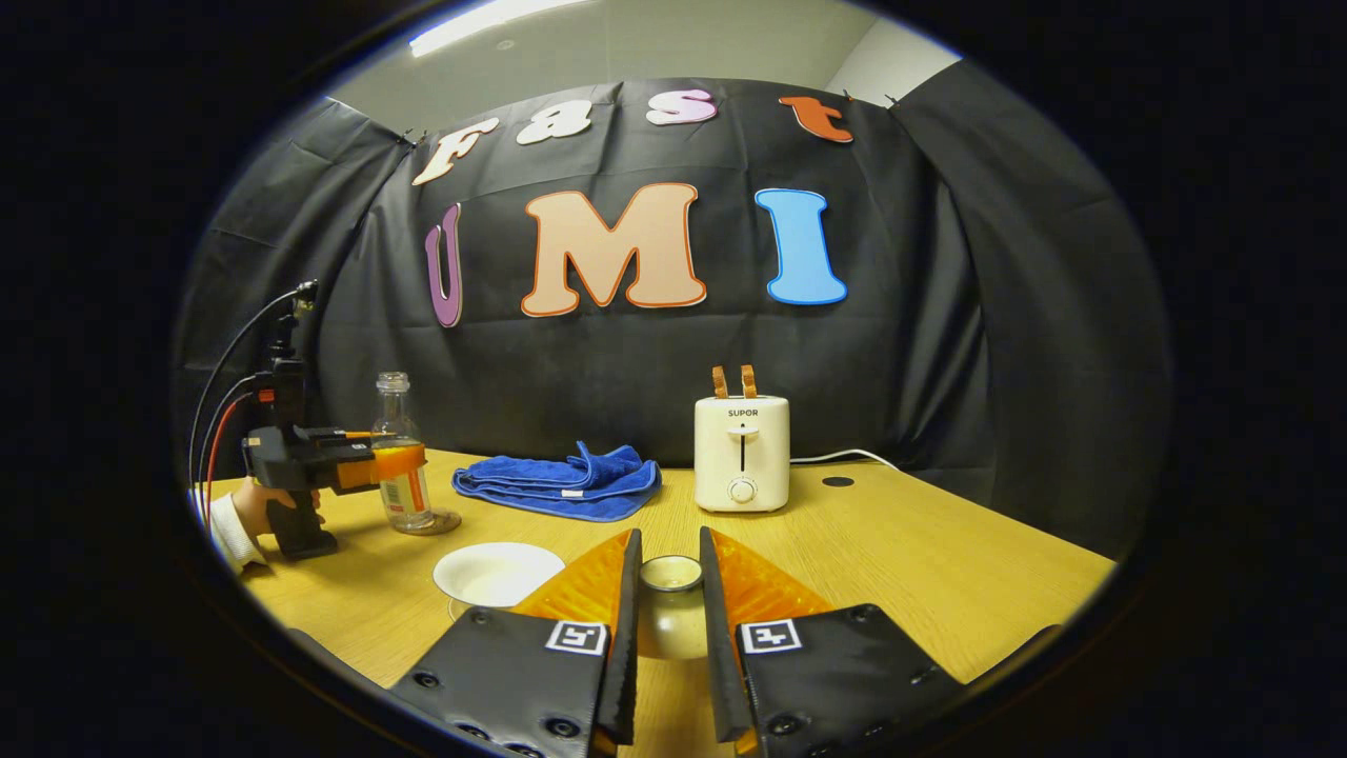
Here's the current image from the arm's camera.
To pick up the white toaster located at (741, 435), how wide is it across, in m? 0.123 metres.
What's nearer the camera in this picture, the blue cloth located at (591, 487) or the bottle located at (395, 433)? The bottle.
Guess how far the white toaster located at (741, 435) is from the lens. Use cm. 40.4 centimetres.
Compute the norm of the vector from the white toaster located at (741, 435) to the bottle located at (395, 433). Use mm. 414 millimetres.
